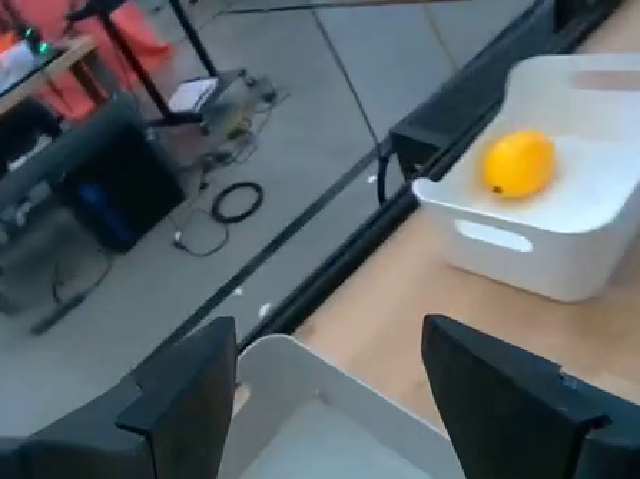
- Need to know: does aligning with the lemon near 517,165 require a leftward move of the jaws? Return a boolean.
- false
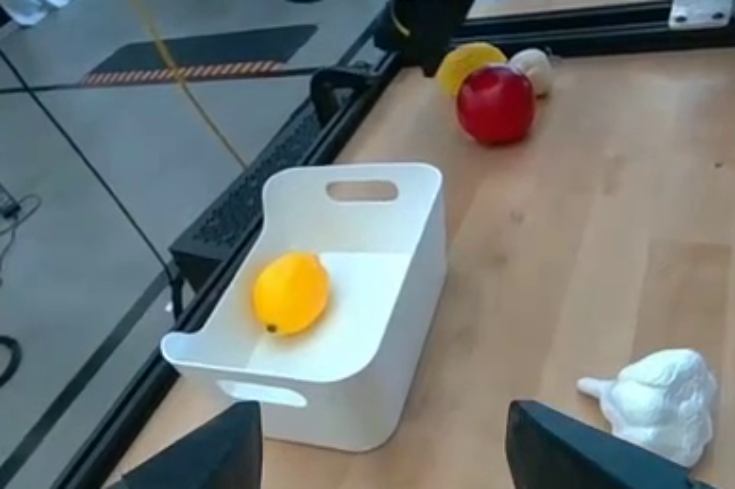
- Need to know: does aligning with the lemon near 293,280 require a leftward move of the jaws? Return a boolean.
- true
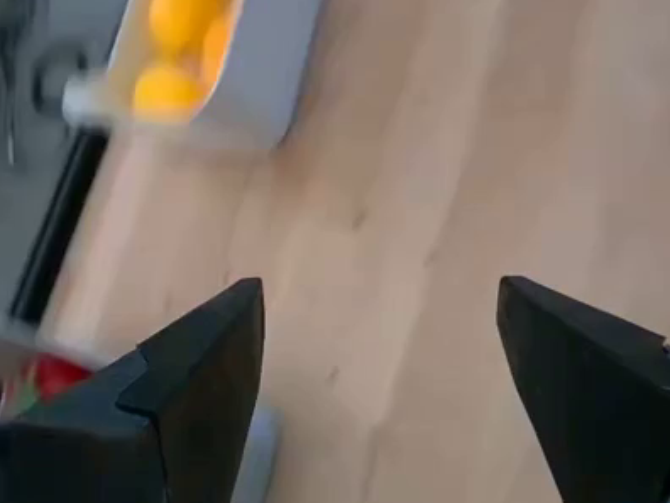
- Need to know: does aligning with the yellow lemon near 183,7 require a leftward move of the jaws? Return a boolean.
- true
